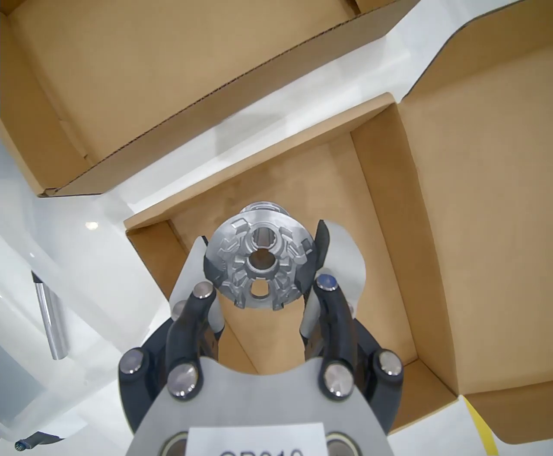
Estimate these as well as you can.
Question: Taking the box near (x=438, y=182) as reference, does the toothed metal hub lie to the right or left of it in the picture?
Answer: left

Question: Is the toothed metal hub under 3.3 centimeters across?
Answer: No.

